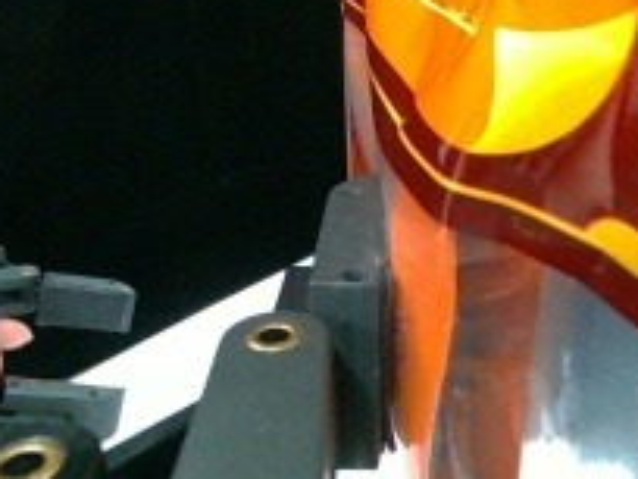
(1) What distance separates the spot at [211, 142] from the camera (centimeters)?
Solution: 114.8 centimeters
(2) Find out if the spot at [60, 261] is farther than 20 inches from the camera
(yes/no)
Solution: Yes
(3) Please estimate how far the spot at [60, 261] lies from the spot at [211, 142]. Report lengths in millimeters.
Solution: 293 millimeters
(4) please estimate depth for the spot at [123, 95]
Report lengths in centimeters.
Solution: 104.0 centimeters
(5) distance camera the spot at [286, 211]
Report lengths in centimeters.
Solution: 127.6 centimeters
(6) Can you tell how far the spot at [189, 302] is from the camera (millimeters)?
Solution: 1211 millimeters
